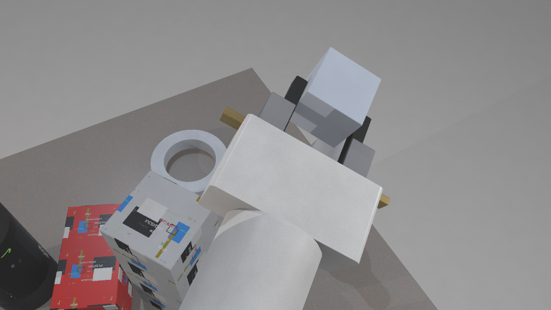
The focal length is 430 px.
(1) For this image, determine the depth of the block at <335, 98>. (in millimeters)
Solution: approx. 308mm
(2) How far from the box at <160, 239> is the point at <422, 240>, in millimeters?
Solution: approx. 1418mm
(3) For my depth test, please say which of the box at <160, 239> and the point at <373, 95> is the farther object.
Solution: the box at <160, 239>
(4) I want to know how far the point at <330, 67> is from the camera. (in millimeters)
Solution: approx. 317mm
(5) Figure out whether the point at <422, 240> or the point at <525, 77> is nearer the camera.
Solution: the point at <422, 240>
